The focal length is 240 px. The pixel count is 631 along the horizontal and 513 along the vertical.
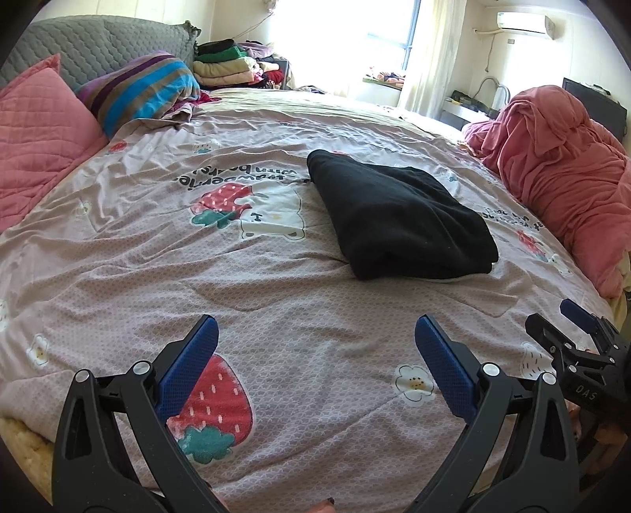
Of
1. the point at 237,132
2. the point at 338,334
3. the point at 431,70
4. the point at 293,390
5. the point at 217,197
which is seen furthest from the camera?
the point at 431,70

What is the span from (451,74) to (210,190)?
3.38 m

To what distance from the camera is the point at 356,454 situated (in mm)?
107

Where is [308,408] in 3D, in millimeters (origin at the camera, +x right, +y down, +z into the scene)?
(-4, 95, 126)

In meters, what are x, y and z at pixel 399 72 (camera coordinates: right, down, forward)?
(1.052, -2.246, 2.290)

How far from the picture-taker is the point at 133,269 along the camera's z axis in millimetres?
183

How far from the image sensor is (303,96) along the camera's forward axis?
1.28 metres

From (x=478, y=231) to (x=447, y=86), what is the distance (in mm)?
3253

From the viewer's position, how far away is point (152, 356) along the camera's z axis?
0.13 m

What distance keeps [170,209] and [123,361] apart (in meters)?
0.21

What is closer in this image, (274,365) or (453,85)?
(274,365)

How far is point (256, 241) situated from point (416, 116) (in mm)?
1730

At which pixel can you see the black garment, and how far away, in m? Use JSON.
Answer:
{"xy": [398, 213], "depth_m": 0.223}

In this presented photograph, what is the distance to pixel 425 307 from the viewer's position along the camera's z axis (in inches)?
8.06

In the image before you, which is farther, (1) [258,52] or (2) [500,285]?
(1) [258,52]

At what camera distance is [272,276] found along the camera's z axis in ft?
0.68

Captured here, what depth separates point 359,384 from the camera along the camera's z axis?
0.15m

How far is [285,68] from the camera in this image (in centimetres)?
200.1

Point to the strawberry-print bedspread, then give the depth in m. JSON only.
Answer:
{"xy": [276, 316], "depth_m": 0.178}
